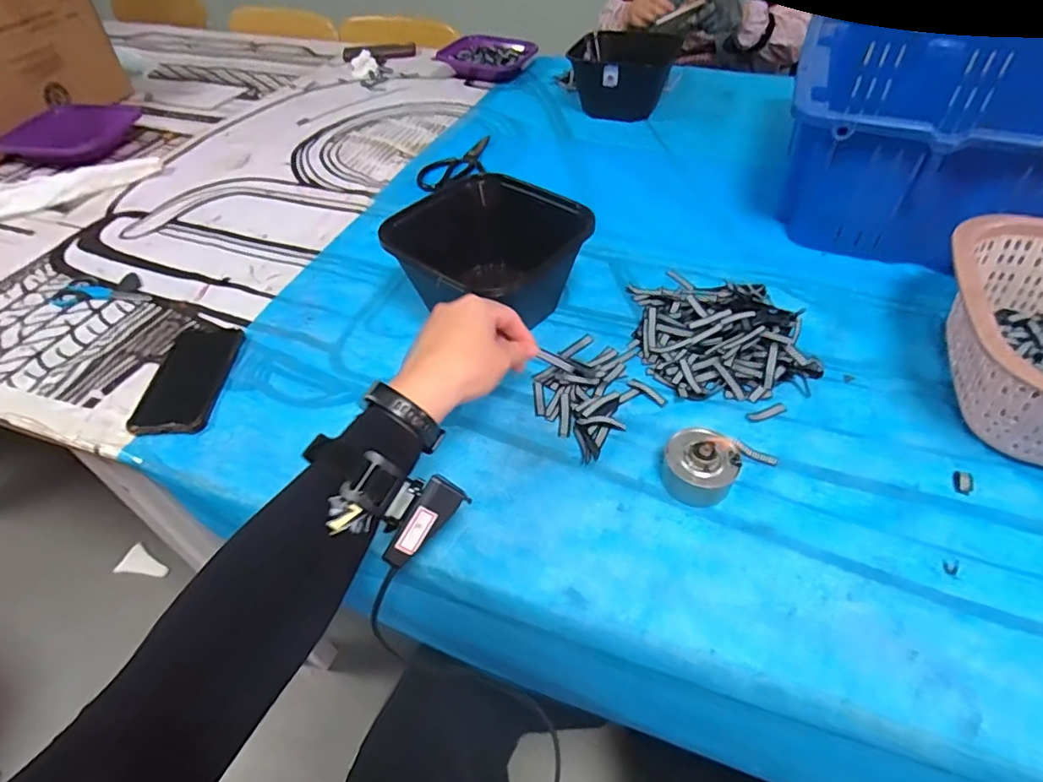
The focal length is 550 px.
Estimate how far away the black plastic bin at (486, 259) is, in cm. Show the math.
Opposite edges: (378, 230), (594, 230)
True size across the view ≈ 23.8 cm
Apparent size = 594 - 378 = 216 px
Distance from the camera = focal length * true size / apparent size = 550 * 23.8 / 216 = 60.6 cm
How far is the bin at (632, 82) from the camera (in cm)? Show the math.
Opposite edges: (566, 53), (679, 53)
True size across the view ≈ 19.8 cm
Apparent size = 679 - 566 = 113 px
Distance from the camera = focal length * true size / apparent size = 550 * 19.8 / 113 = 96.4 cm
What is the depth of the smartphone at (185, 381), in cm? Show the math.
Opposite edges: (218, 327), (157, 434)
True size across the view ≈ 12.7 cm
Apparent size = sqrt((218 - 157)^2 + (434 - 327)^2) = 123 px
Distance from the camera = focal length * true size / apparent size = 550 * 12.7 / 123 = 56.8 cm
